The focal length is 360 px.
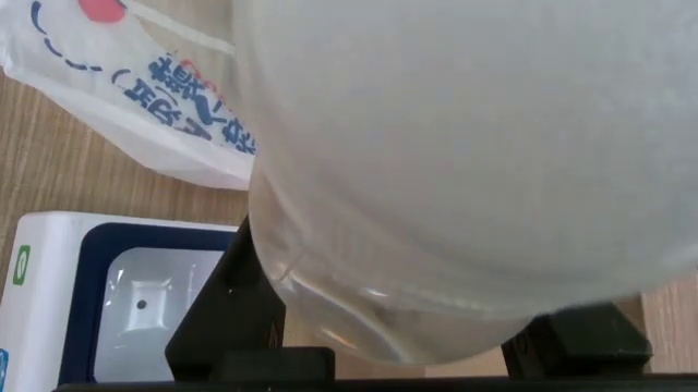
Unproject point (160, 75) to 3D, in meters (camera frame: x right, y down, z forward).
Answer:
(-0.126, -0.081, 0.240)

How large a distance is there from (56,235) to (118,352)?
56 mm

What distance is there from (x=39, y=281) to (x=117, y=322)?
33 millimetres

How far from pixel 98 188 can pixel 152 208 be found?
0.103 feet

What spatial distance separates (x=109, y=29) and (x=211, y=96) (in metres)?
0.072

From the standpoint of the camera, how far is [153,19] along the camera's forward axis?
24.2 cm

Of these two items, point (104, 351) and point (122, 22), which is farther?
point (122, 22)

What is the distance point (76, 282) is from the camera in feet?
0.479

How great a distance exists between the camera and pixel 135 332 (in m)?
0.158

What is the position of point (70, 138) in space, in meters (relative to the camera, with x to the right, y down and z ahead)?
(-0.160, -0.033, 0.204)

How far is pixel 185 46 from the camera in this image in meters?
0.258

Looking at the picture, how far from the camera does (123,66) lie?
0.222m

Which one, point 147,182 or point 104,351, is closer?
point 104,351

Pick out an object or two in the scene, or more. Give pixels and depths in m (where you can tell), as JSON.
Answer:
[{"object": "scanner", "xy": [120, 294], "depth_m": 0.156}, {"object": "bottle", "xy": [458, 163]}]

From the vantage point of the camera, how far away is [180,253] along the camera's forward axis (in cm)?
17.6

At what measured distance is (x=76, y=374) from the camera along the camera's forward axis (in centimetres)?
14.3

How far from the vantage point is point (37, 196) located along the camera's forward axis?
7.50 inches

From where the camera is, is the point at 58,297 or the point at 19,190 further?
the point at 19,190
